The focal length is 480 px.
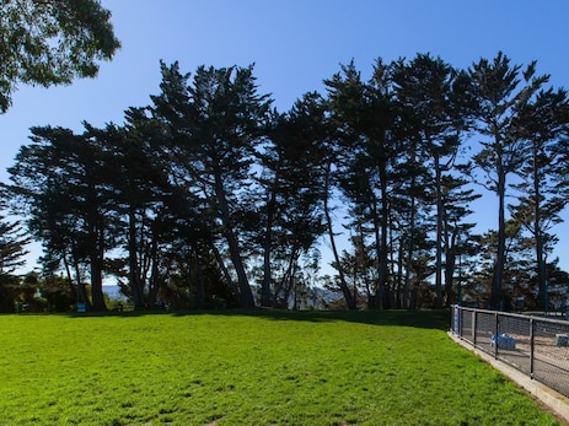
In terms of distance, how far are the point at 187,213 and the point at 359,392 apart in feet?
85.6

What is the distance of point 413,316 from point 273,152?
14.0 m

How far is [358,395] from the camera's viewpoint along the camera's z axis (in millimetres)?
6582

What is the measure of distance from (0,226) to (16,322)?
29.6 m

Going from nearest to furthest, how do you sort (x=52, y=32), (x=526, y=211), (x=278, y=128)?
1. (x=52, y=32)
2. (x=278, y=128)
3. (x=526, y=211)

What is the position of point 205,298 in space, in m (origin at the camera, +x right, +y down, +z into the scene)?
(-6.09, 6.65, 37.76)

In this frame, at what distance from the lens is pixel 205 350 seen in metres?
10.9

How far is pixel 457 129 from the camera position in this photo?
30.1 m

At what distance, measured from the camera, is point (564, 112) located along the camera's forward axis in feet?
93.1

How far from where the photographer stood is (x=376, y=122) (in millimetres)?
28915

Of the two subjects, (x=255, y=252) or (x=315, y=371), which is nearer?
(x=315, y=371)

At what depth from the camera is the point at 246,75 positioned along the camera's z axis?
31.2 meters

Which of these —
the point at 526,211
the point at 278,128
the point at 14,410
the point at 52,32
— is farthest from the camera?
the point at 526,211

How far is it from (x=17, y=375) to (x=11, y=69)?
5118 mm

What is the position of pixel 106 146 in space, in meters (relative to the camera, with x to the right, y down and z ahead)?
(-12.79, -4.78, 34.72)

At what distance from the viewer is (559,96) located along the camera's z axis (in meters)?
28.5

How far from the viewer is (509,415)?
18.0 ft

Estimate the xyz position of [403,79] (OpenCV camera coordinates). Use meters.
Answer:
(7.47, -8.40, 30.12)

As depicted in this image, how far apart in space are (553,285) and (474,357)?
30179 mm

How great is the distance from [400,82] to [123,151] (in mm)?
18962

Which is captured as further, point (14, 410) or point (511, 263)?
point (511, 263)

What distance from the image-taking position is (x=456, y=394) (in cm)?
652
